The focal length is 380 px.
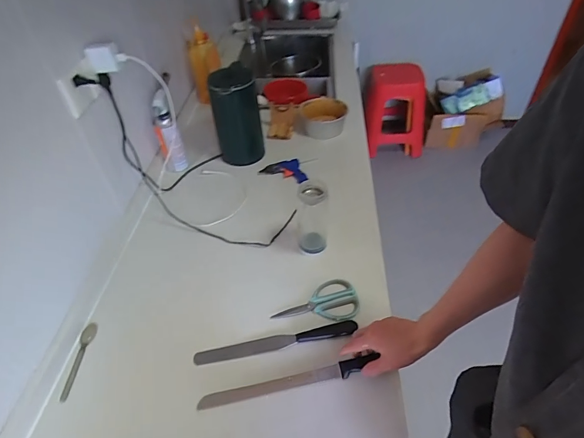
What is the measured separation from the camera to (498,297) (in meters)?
0.51

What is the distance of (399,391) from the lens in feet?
2.13

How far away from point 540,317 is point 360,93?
7.504ft

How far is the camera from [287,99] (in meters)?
1.48

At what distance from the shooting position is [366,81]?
7.949ft

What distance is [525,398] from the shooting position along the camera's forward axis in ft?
0.93

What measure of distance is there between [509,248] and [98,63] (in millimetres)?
827

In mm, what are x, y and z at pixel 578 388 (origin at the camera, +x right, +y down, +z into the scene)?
(188, 111, 247)

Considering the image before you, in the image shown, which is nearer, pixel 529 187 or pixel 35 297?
pixel 529 187

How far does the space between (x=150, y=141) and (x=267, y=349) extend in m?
0.70

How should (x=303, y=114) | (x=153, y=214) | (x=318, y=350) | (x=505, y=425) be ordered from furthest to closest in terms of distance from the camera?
(x=303, y=114)
(x=153, y=214)
(x=318, y=350)
(x=505, y=425)

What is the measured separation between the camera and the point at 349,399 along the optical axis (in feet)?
2.16

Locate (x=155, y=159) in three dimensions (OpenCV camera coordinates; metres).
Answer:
(-0.399, -0.173, 1.106)

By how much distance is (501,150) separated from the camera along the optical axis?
40.1 centimetres

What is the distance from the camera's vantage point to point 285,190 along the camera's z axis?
1.08m

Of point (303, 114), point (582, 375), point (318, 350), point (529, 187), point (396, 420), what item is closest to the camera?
point (582, 375)

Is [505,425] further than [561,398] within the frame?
Yes

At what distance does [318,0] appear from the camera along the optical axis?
7.109 ft

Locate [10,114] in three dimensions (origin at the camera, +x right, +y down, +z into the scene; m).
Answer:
(-0.544, -0.201, 0.728)

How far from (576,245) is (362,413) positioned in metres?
0.51

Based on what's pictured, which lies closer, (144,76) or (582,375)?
(582,375)

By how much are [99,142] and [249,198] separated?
396 millimetres

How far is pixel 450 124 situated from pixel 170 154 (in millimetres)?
2011
